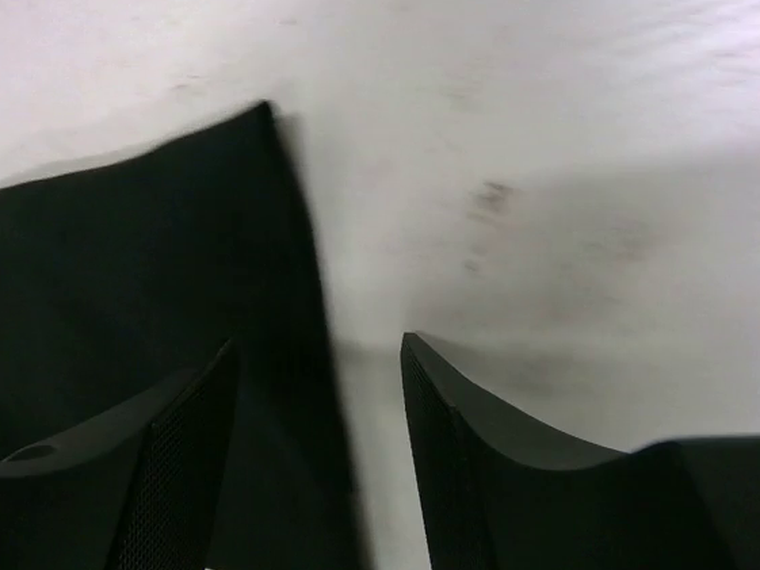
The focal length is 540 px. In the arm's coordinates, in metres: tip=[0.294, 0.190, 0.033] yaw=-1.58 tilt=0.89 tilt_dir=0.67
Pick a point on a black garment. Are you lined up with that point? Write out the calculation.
Black garment: at (56, 294)
Where the gripper would land if it went straight down: (354, 332)
Error right in the image ≈ -0.169 m
Error up in the image ≈ -0.010 m, after correcting for the viewing angle (in raw pixels, the point is above the landing spot)
Image right, in the arm's axes = (cos(yaw), sin(yaw)) = (cos(-1.58), sin(-1.58)) = (-0.009, -1.000)
Image up, in the arm's axes = (-sin(yaw), cos(yaw)) = (1.000, -0.009)
Move = error right * image right + error up * image up = -0.169 * (-0.009, -1.000) + (-0.010) * (1.000, -0.009) = (-0.008, 0.169) m
Goal = tip + move = (0.294, 0.190) + (-0.008, 0.169) = (0.286, 0.359) m
Distance to move = sqrt((-0.008)^2 + 0.169^2) = 0.169 m
Lined up (within 0.02 m)? 0.169 >= 0.02, so no
